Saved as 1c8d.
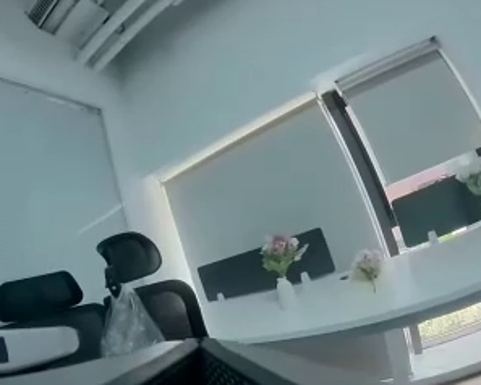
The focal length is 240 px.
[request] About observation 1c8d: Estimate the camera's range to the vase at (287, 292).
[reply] Around 0.88 m
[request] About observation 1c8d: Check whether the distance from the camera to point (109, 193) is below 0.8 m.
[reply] No
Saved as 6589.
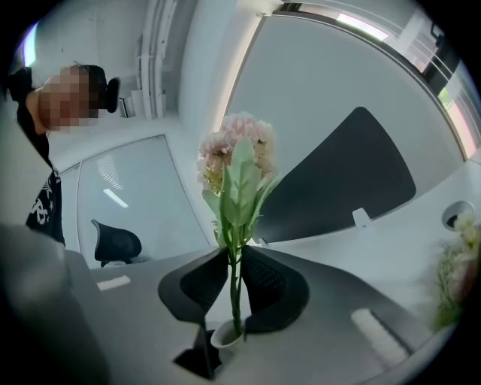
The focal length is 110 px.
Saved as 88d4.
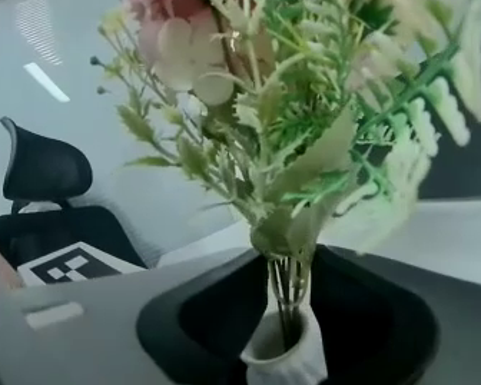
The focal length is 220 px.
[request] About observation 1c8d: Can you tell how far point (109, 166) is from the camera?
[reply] Around 1.52 m
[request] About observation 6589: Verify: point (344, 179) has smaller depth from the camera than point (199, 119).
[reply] Yes
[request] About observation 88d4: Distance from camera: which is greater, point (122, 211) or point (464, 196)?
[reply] Point (122, 211)
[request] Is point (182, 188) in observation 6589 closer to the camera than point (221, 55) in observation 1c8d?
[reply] Yes
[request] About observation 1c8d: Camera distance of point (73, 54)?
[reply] Around 1.56 m
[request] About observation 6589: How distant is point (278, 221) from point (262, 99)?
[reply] Around 0.62 m
